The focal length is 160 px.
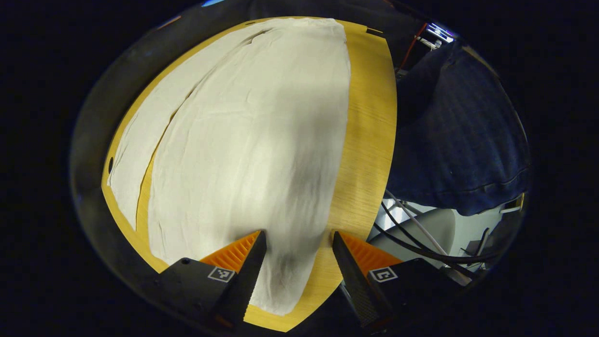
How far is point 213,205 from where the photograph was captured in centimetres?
16.7

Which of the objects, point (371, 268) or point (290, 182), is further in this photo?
point (290, 182)

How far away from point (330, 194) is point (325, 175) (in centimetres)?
2.5

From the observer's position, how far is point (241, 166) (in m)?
0.171

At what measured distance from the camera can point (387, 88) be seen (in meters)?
0.181

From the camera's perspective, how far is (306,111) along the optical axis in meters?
0.178

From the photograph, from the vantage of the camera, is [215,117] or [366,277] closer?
[366,277]

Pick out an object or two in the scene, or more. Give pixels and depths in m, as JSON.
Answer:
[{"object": "yellow wooden table", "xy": [368, 140], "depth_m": 0.172}]

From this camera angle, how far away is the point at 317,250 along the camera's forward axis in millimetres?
156

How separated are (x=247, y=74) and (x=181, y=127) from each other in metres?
0.138

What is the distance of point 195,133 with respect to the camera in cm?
17.9

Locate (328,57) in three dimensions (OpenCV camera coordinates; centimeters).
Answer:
(4.7, -20.6, 18.7)

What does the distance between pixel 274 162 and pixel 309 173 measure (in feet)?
0.135

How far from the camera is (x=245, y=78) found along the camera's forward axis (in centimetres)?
18.7

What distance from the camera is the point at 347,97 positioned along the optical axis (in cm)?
18.0

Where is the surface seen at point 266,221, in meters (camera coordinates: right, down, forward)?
(-0.037, 0.067, 0.161)

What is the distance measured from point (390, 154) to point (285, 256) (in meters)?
0.189
